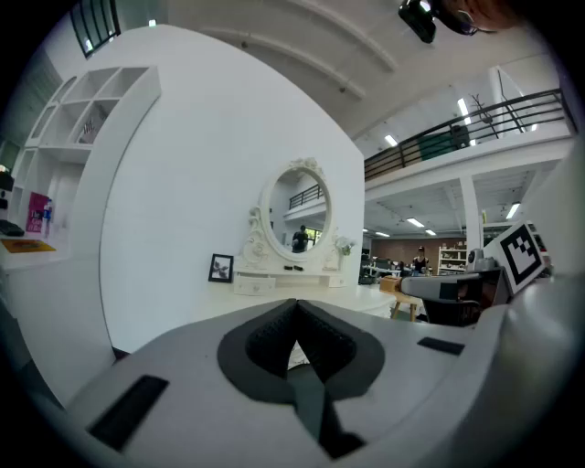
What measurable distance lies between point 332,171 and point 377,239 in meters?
5.923

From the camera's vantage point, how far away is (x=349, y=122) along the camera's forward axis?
371.2 cm

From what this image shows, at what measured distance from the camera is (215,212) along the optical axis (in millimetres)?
691

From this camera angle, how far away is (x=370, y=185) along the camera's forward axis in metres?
3.479

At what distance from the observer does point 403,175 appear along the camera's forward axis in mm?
2442

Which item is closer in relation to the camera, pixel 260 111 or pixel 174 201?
pixel 174 201

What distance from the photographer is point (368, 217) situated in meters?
4.786

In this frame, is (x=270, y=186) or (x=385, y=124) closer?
(x=270, y=186)

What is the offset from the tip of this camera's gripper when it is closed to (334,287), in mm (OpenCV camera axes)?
(247, 291, 710)

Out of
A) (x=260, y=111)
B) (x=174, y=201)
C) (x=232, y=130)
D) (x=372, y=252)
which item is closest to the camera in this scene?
(x=174, y=201)

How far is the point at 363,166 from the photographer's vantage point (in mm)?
1264

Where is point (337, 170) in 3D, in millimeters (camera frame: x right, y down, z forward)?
(372, -530, 1081)

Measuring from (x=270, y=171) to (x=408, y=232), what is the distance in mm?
6759

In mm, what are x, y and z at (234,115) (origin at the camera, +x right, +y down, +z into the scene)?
(-401, -797, 726)

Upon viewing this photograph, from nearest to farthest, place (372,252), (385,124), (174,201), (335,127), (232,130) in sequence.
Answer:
1. (174,201)
2. (232,130)
3. (335,127)
4. (385,124)
5. (372,252)

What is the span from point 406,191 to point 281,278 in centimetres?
337.7

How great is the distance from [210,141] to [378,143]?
5.598 m

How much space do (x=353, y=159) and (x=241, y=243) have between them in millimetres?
1253

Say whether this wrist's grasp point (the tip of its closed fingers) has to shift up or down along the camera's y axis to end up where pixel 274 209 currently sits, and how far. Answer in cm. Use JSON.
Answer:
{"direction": "up", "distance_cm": 19.2}

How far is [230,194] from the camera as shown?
2.393 ft

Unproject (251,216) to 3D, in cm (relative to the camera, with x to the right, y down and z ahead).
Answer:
(-24.0, -9.7, 77.0)

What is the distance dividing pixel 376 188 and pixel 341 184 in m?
3.064

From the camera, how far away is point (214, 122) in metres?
0.671

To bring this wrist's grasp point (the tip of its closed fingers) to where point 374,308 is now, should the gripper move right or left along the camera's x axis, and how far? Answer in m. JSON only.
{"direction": "right", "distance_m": 0.347}

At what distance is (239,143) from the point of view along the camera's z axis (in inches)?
29.38

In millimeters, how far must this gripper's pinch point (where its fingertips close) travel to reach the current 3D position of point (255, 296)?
498

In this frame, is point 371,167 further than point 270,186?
Yes
